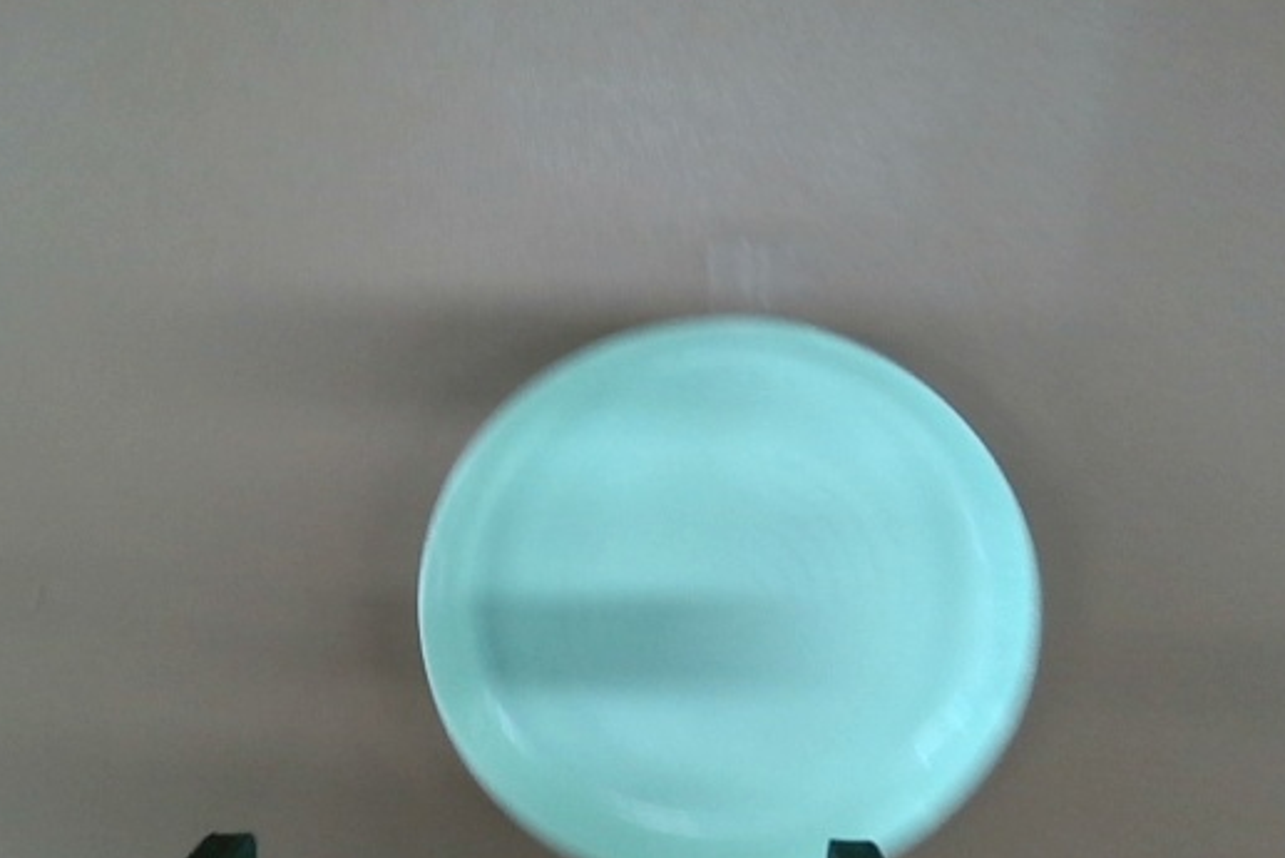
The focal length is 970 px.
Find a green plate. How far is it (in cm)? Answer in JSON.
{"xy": [731, 605], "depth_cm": 30.9}
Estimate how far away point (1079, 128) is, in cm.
26.6
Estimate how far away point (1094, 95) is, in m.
0.26
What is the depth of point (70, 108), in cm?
27.9
